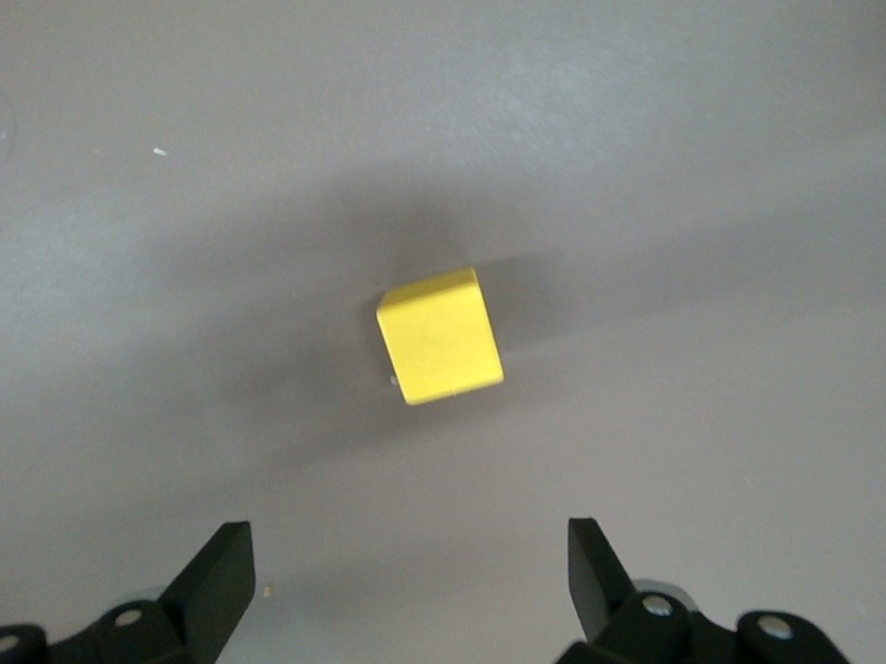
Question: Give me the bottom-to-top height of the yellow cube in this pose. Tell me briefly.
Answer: The yellow cube stands 46 millimetres high.

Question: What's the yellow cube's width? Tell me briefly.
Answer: For the yellow cube, the width is 50 millimetres.

